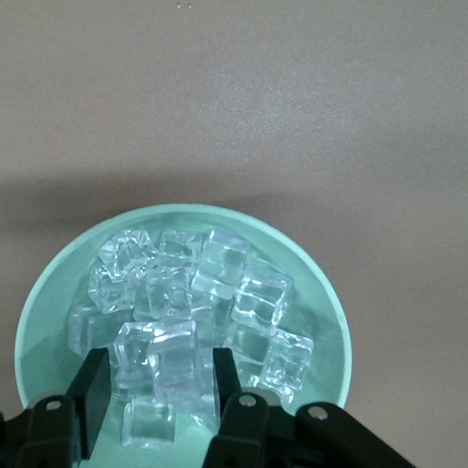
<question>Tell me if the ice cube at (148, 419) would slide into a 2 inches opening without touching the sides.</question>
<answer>Yep</answer>
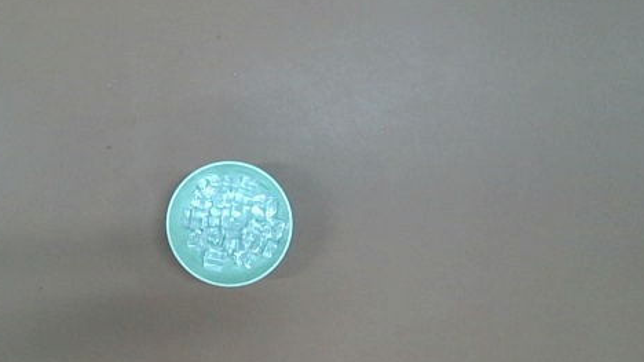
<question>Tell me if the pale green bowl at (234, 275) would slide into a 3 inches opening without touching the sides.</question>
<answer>Nope</answer>
